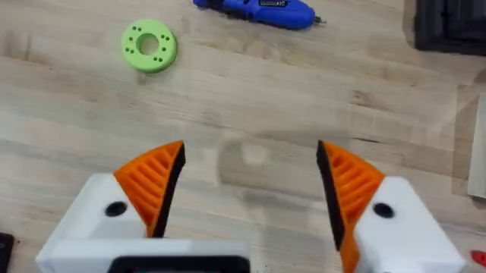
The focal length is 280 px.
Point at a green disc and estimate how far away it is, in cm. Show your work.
Location: (153, 63)
Endpoints: (121, 45), (176, 45)
Size in pixels = 176 - 121 = 55 px
True size ≈ 9.0 cm
Depth = focal length * true size / size in pixels = 280 * 9.0 / 55 = 45.8 cm
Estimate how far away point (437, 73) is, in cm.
50.5
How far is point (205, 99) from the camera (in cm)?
48.5
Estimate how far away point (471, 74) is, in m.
0.508
